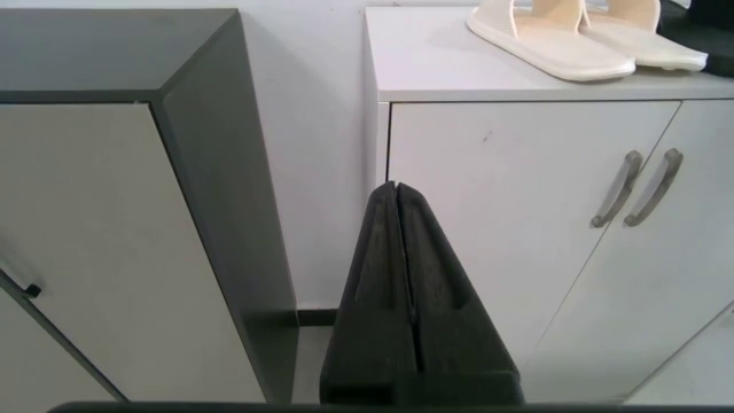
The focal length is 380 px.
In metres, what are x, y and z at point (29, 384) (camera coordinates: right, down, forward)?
(-0.542, 0.276, 0.593)

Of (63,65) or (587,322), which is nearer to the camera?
(63,65)

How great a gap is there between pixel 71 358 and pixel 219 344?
228 mm

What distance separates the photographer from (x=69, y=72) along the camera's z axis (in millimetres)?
353

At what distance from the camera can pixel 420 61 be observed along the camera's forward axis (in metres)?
0.37

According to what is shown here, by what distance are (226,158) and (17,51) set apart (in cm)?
23.3

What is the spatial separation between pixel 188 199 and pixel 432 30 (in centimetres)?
33.2

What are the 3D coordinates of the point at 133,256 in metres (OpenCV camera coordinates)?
(-0.269, 0.051, 0.426)

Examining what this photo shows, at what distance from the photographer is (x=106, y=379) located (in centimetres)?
59.4

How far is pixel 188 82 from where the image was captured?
0.38 meters

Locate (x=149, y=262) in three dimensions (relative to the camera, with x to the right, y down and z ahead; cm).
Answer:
(-25.4, 5.8, 43.2)

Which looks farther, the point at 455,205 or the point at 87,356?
the point at 87,356

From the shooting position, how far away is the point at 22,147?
340mm

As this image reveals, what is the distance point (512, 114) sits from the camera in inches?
12.87

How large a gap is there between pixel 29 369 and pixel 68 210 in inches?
14.43

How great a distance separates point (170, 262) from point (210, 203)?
3.32 inches

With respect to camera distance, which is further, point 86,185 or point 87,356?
point 87,356

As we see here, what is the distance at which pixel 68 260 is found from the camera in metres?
0.43

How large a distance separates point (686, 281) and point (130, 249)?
0.69 meters

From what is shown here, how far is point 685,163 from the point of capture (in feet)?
1.21

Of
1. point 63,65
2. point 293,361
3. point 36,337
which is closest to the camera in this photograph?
point 63,65

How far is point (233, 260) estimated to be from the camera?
499 mm

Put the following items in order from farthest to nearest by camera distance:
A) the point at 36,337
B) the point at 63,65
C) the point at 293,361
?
the point at 293,361 → the point at 36,337 → the point at 63,65
